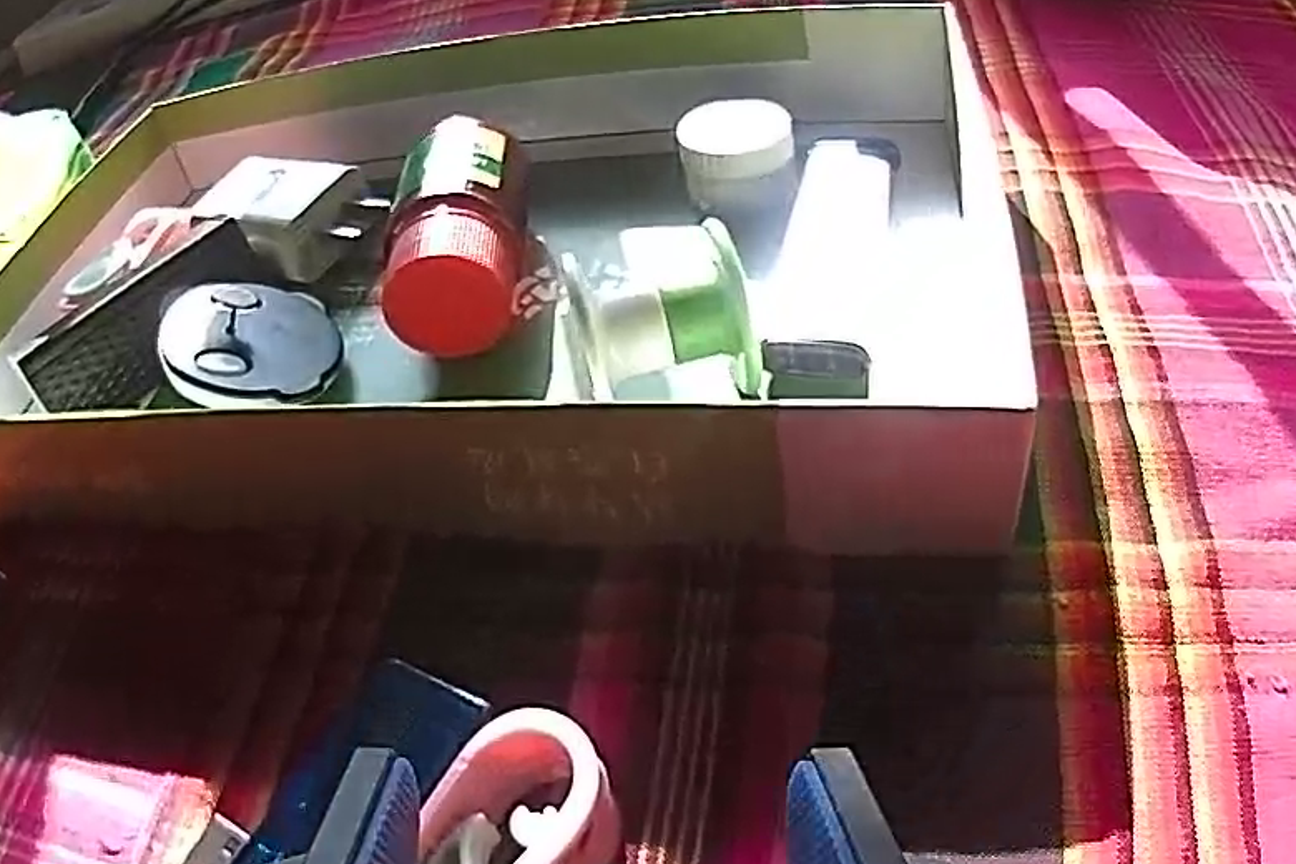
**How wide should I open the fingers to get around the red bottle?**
roughly 31 mm

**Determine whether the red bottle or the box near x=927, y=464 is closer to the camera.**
the box

